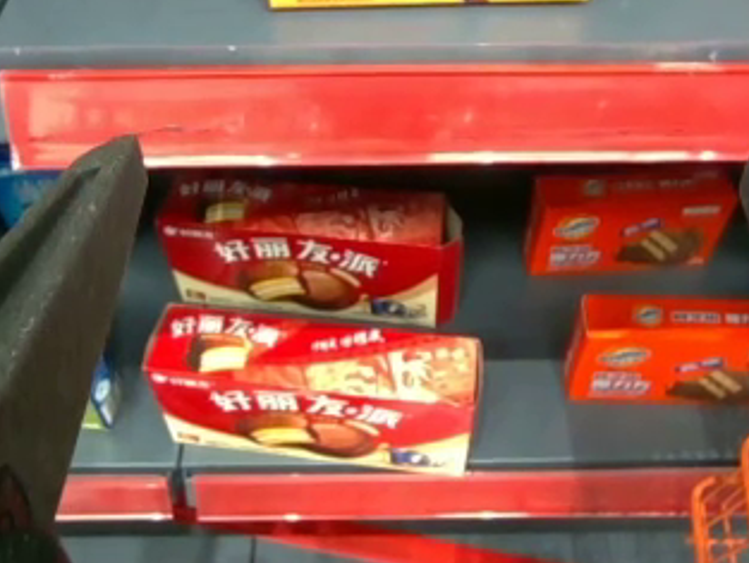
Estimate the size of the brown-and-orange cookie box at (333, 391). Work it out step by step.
Real size: about 22.0 cm
Edge pixels: (145, 369), (476, 409)
Size in pixels = sqrt((476 - 145)^2 + (409 - 369)^2) = 333 px
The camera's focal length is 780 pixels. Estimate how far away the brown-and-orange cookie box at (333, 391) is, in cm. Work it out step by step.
Depth = focal length * real size / size in pixels = 780 * 22.0 / 333 = 51.5 cm
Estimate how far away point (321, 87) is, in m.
0.292
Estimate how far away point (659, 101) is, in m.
0.303
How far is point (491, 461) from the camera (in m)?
0.588
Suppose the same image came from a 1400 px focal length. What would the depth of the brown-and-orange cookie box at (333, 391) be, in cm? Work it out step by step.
Depth = focal length * real size / size in pixels = 1400 * 22.0 / 333 = 92.5 cm
